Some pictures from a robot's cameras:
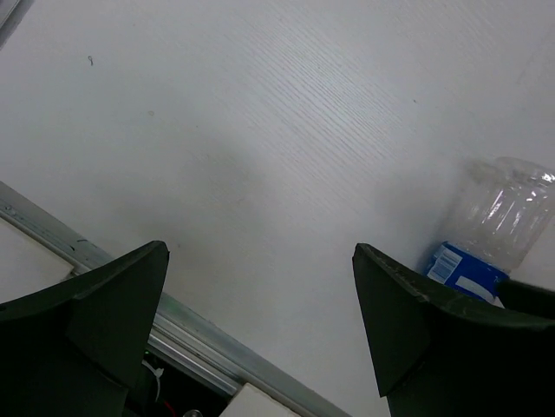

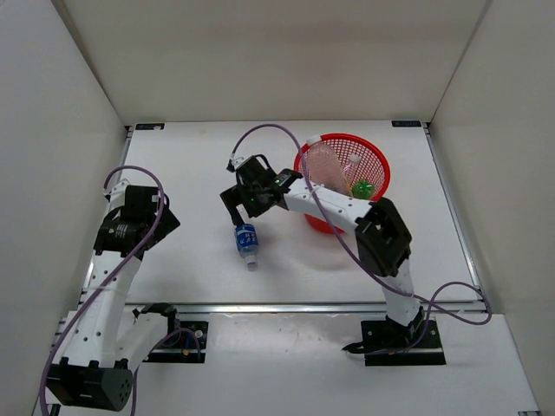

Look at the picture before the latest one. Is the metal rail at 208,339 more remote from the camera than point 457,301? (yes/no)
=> yes
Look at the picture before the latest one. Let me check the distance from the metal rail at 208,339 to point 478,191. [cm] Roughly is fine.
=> about 31 centimetres
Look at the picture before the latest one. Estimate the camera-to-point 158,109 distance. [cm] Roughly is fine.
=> about 30 centimetres
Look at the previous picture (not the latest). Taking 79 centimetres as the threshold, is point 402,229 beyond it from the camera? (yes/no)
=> no
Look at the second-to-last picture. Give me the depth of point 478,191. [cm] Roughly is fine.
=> about 34 centimetres
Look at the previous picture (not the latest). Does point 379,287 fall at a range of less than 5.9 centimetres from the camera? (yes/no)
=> no
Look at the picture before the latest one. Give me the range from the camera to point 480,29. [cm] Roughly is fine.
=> about 31 centimetres
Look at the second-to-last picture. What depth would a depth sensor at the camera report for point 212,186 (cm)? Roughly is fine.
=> about 31 centimetres
